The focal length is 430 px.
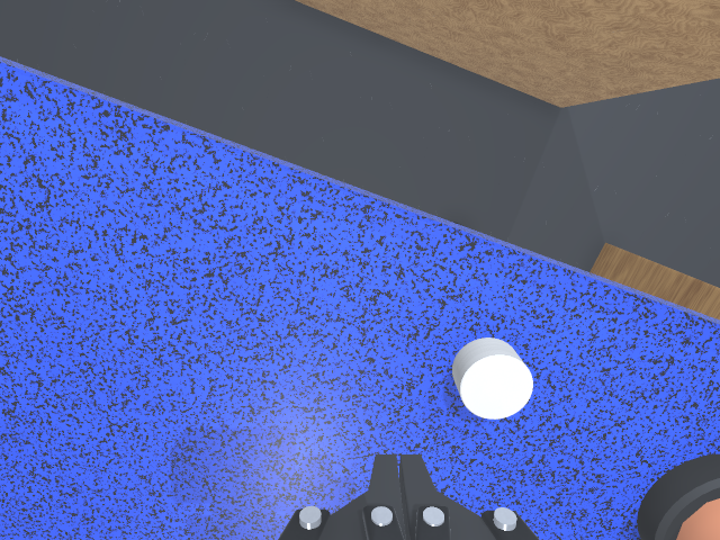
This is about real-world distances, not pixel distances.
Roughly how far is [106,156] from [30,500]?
22.9 cm

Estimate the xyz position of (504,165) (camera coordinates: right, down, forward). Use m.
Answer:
(0.343, -0.247, 1.022)

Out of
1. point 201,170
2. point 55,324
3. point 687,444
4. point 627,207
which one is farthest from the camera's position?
point 627,207

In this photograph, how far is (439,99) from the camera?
3.222 ft

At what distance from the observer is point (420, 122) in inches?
39.20

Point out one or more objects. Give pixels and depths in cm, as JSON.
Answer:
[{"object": "cylinder", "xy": [492, 378], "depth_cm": 22.6}]

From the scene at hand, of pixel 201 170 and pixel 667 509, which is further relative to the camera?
pixel 667 509

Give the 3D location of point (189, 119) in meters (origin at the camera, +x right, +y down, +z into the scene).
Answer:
(-0.394, -0.347, 0.996)

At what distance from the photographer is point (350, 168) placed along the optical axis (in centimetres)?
102.5

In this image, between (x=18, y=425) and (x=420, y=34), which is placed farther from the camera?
(x=420, y=34)

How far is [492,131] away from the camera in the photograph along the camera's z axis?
1001mm

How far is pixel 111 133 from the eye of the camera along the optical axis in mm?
214

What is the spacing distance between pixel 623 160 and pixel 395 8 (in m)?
0.654

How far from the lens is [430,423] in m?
0.259

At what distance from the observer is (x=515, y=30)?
0.644 m

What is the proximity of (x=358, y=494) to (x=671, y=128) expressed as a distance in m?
1.124

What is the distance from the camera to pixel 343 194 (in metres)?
0.221

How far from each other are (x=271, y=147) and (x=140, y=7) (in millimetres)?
397
